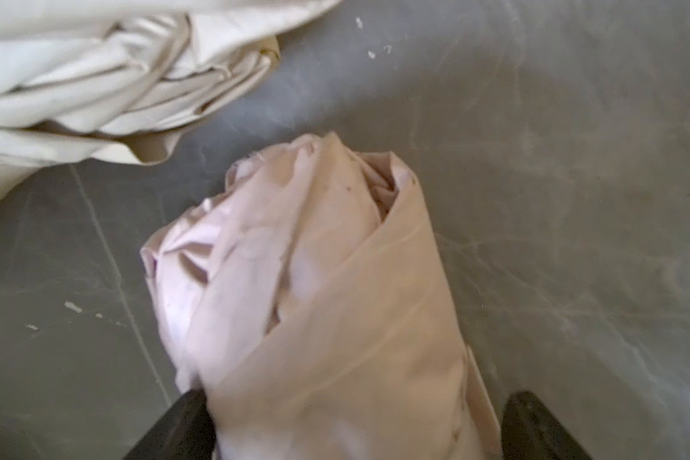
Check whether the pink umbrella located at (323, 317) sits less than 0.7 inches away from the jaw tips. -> no
